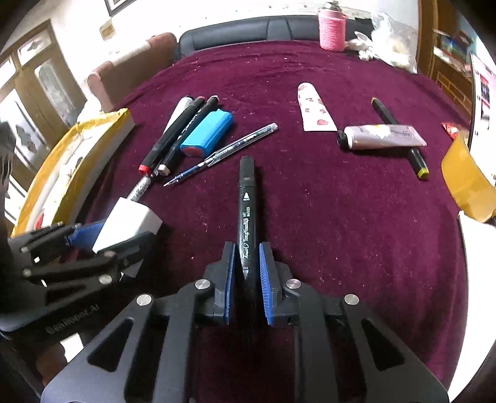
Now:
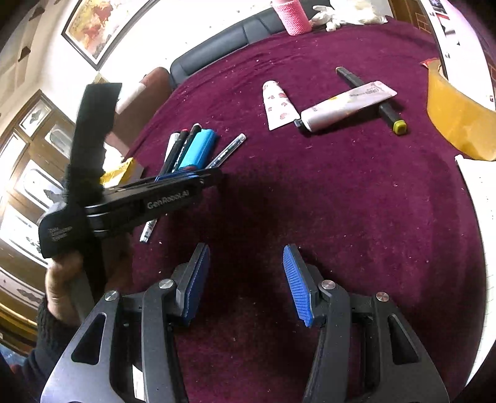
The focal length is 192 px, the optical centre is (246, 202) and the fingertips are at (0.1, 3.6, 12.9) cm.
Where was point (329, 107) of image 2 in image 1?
[373, 133]
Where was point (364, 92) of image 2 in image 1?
[400, 132]
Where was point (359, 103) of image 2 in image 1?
[396, 140]
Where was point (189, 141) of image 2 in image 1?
[204, 111]
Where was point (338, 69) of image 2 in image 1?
[374, 100]
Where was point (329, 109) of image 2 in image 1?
[373, 135]
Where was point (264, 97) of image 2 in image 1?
[300, 96]
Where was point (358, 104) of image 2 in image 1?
[395, 141]
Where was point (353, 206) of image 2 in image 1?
[382, 228]
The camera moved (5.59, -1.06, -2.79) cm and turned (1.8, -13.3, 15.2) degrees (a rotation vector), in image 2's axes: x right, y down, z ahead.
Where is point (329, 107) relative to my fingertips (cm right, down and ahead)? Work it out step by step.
Same point in image 1: (373, 133)
Lens distortion: too large to triangulate
Estimated depth ≈ 14.8 cm
Right of the camera ≈ 7.7 cm
Down from the camera ≈ -8.8 cm
From the fingertips = (right, down, depth) - fingertips = (7.7, -8.8, 14.8) - (0.1, 3.6, 12.9) = (7.6, -12.4, 1.9) cm
Between the fingers? no
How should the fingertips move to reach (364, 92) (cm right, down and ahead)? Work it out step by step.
Same point in image 1: (400, 132)
Lens distortion: too large to triangulate
Estimated depth ≈ 13.5 cm
Right of the camera ≈ 11.3 cm
Down from the camera ≈ -10.5 cm
From the fingertips = (right, down, depth) - fingertips = (11.3, -10.5, 13.5) - (0.1, 3.6, 12.9) = (11.2, -14.1, 0.6) cm
Between the fingers? no
